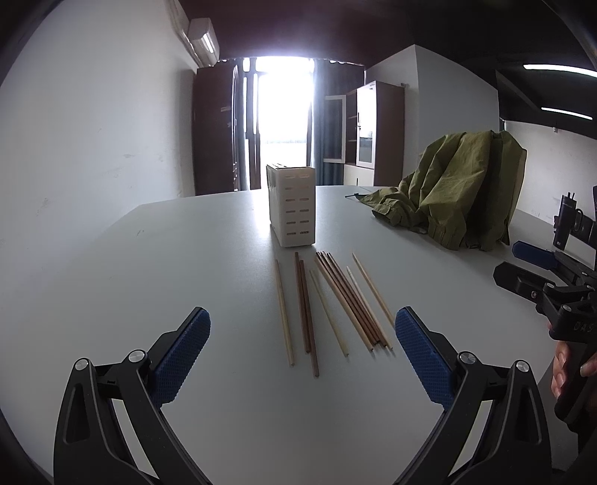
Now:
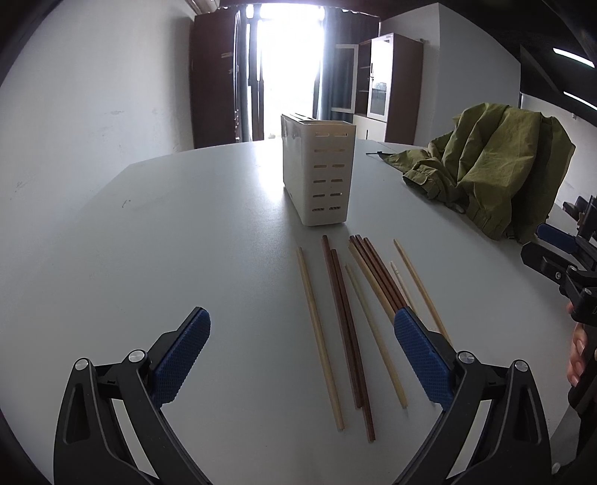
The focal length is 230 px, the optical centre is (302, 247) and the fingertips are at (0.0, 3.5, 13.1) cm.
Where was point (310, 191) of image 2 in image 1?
[284, 219]
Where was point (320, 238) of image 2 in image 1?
[293, 254]
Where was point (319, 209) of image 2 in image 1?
[292, 233]
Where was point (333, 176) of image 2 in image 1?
[301, 207]
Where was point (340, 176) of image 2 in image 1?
[306, 207]
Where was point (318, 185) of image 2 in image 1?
[290, 215]
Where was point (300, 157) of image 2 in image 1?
[276, 195]
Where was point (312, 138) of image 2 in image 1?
[283, 179]
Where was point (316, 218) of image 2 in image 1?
[290, 241]
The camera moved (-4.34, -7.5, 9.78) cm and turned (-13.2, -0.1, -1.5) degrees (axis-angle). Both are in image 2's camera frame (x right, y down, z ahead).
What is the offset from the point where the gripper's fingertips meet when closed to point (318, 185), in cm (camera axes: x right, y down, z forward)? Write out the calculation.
In image 1: (290, 215)
Lens distortion: small
Corrected for the turn = (290, 215) rotated by (13.2, 0.1, 1.5) degrees = (291, 158)
Parallax in x = 291 − 318 = -27 px
Pixels from centre = 291 − 302 = -11 px
Depth = (focal length × move right − pixels from centre × move ahead) ÷ parallax = (230 × (-4.34) − (-11) × 9.78) ÷ (-27) = (-998.2 − (-107.58)) ÷ (-27) = -890.62 ÷ (-27) = 33.0 cm
Right of the camera = (x − centre x) × depth ÷ focal length = (318 − 302) × 33.0 ÷ 230 = 2.3 cm
Down from the camera = (y − centre y) × depth ÷ focal length = (185 − 247) × 33.0 ÷ 230 = -8.9 cm
From the fingertips = (right, down, depth) − fingertips = (2.3, -8.9, 33.0) − (0.0, 3.5, 13.1) = (2.3, -12.4, 19.9) cm
Between the fingers? no
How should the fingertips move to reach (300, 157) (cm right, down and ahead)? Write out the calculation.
In image 1: (276, 195)
Lens distortion: small
Corrected for the turn = (276, 195) rotated by (13.2, 0.1, 1.5) degrees = (276, 134)
Parallax in x = 276 − 300 = -24 px
Pixels from centre = 276 − 302 = -26 px
Depth = (focal length × move right − pixels from centre × move ahead) ÷ parallax = (230 × (-4.34) − (-26) × 9.78) ÷ (-24) = (-998.2 − (-254.28)) ÷ (-24) = -743.92 ÷ (-24) = 31.0 cm
Right of the camera ≈ -0.2 cm
Down from the camera ≈ -12.7 cm
From the fingertips = (right, down, depth) − fingertips = (-0.2, -12.7, 31.0) − (0.0, 3.5, 13.1) = (-0.2, -16.2, 17.9) cm
Between the fingers? no
